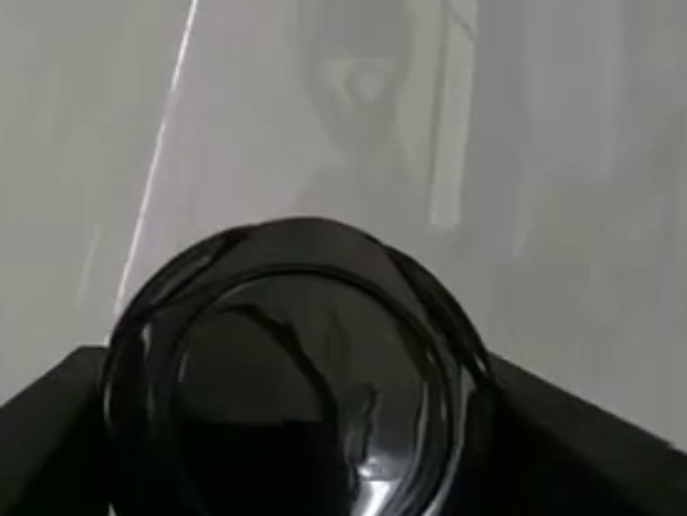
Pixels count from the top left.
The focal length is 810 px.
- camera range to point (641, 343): 8.5 inches.
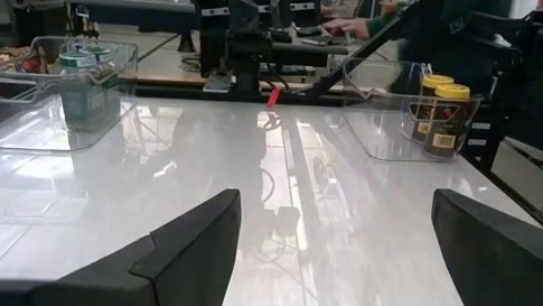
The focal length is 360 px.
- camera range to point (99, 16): 41.8 inches.
